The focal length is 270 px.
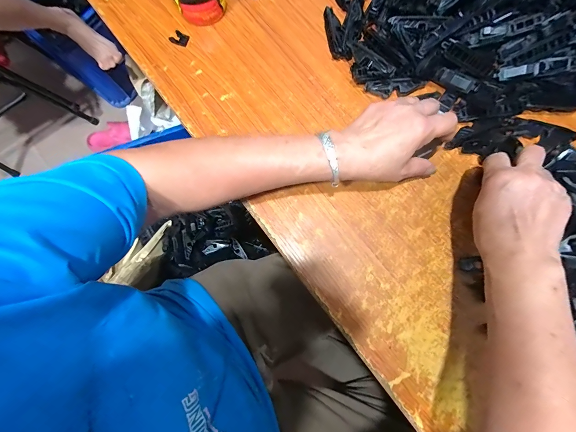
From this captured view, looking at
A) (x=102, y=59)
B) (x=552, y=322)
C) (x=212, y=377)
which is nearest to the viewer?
(x=552, y=322)

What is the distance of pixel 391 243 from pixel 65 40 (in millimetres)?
1010

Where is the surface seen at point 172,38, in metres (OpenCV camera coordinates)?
(-0.169, -0.260, 0.399)

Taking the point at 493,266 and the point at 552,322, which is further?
the point at 493,266

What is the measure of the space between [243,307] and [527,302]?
321mm

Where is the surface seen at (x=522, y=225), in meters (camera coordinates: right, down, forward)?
(0.214, 0.009, 0.249)

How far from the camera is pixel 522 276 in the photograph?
0.234m

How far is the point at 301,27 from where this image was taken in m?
0.410

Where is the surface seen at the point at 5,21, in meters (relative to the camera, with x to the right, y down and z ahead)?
(-0.618, -0.426, 0.598)

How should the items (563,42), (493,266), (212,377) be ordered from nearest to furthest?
(493,266) < (212,377) < (563,42)

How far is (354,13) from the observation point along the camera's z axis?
1.229 ft

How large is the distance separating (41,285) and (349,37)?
1.408ft

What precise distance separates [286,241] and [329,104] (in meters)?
0.200

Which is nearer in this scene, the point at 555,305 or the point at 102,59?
the point at 555,305

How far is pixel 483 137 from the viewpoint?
35.0 cm

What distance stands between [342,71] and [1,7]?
75.6 centimetres

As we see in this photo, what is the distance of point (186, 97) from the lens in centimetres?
38.4

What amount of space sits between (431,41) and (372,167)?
0.198 metres

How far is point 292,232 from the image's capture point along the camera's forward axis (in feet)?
1.124

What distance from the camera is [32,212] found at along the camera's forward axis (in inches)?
6.86

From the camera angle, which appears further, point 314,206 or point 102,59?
point 102,59

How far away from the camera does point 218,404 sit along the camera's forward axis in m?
0.279

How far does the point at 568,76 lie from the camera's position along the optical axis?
13.41 inches
